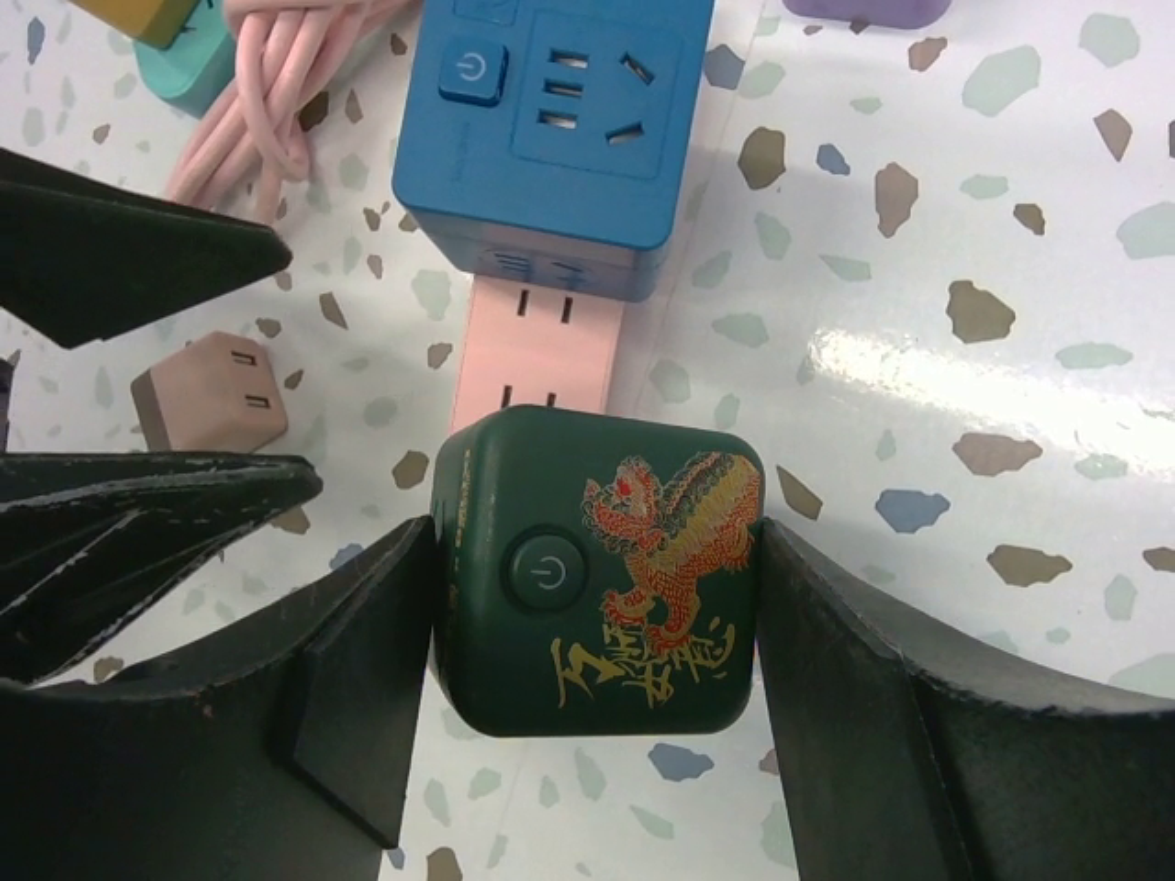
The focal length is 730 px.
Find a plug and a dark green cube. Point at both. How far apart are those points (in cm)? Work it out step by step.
Plug: at (210, 399), depth ≈ 25.7 cm
Dark green cube: at (597, 533), depth ≈ 12.4 cm
Gap in the image plane ≈ 14.3 cm
Depth gap = 25.7 - 12.4 = 13.3 cm
Straight-line distance = sqrt(gap in the image plane^2 + depth gap^2) = sqrt(14.3^2 + 13.3^2) = 19.5 cm
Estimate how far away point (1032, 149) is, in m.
0.194
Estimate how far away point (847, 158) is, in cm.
21.0
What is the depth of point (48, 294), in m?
0.198
